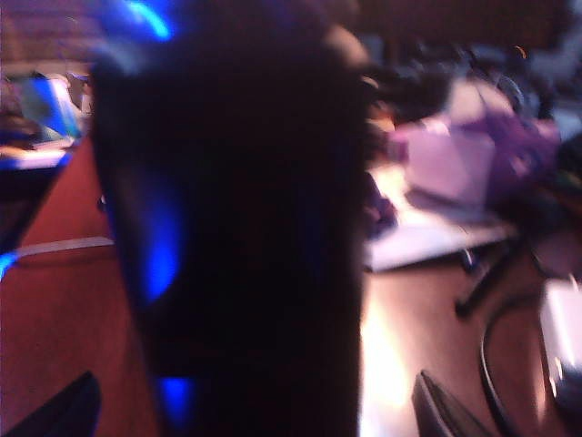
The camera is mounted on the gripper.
Q1. Under 10 cm from the camera, the thermos @ <242, 218>?
A1. yes

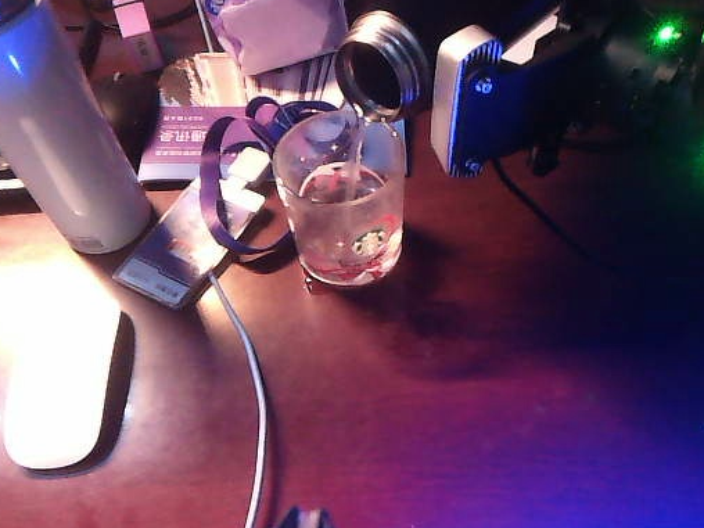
Q2. Under 60 cm from the camera, the cup @ <344, 204>?
A2. yes

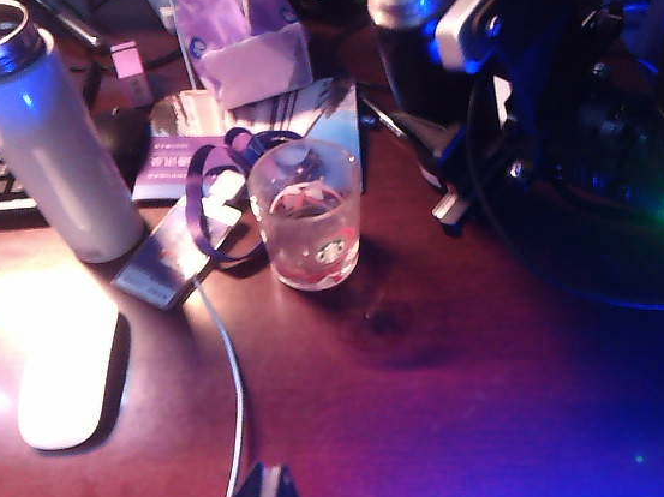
Q3. Under 21 cm from the camera, the cup @ <306, 213>?
A3. no

